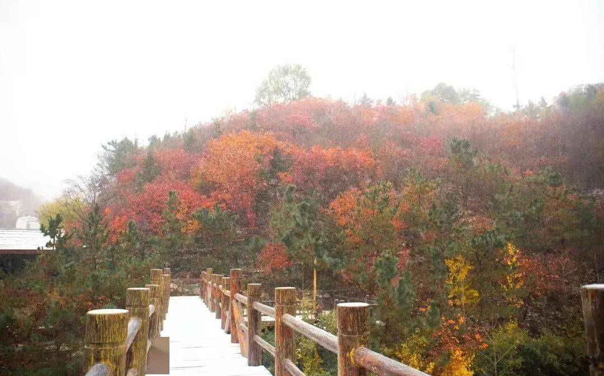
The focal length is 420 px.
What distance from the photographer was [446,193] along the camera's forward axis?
69.2ft

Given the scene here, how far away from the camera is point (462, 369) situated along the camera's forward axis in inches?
639

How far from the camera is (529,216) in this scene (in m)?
20.5

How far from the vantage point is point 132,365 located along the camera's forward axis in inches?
127

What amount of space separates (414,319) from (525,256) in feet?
30.5

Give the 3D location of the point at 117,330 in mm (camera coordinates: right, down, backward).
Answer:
(-888, 688, -2014)

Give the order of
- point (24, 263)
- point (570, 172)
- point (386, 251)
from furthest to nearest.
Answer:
point (570, 172) > point (24, 263) > point (386, 251)

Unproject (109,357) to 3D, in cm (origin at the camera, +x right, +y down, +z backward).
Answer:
(-92, 81, -199)

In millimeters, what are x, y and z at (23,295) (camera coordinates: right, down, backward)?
(-5542, 2150, -8320)

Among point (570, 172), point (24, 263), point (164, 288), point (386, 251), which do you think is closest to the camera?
point (164, 288)

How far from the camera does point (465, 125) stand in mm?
37844

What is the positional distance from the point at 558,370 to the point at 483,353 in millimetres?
2721

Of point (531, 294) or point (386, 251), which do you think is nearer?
point (386, 251)

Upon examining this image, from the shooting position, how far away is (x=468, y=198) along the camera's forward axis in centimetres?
2659

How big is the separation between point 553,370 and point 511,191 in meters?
8.90

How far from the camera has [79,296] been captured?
26.9ft

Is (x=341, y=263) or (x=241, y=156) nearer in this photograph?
(x=341, y=263)

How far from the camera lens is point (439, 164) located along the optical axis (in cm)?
3097

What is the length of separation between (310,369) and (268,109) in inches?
1242

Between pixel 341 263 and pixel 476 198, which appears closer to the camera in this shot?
pixel 341 263

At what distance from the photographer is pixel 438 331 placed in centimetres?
1494

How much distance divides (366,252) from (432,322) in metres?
5.92

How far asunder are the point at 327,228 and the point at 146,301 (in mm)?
19442
